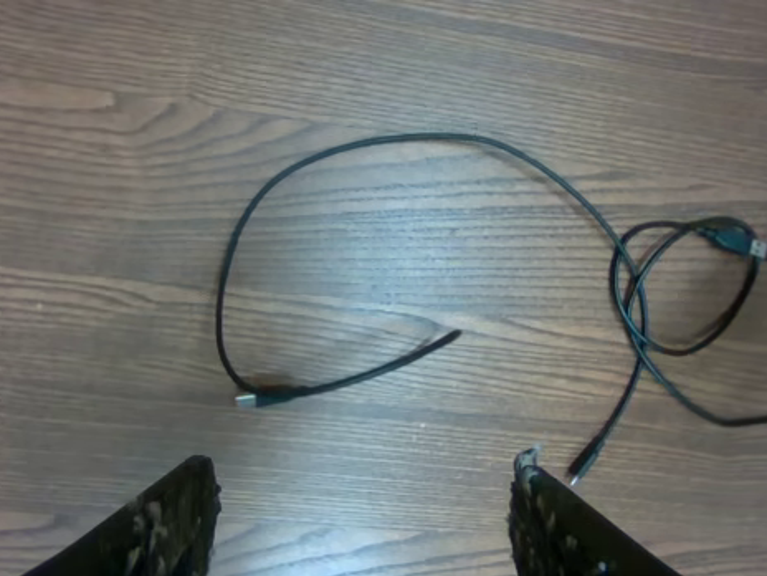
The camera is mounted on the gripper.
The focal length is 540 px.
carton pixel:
not in view
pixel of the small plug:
253,398
